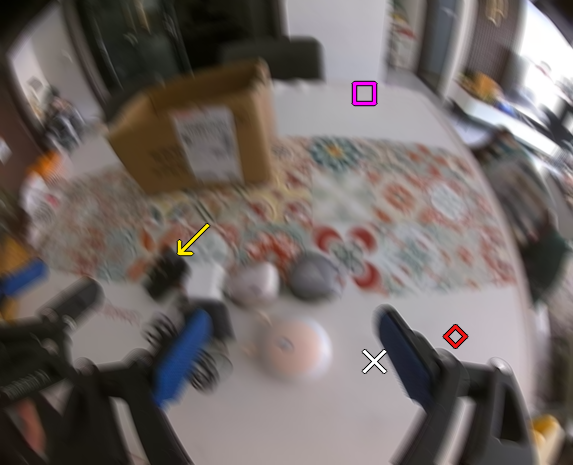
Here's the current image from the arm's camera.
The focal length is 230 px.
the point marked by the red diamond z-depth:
20.3 centimetres.
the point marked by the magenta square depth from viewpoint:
50.6 centimetres.
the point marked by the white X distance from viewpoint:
20.6 centimetres.
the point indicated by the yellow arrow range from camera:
29.9 centimetres.
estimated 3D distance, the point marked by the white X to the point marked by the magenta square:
60.7 centimetres.
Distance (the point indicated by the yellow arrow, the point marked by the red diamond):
38.6 centimetres.
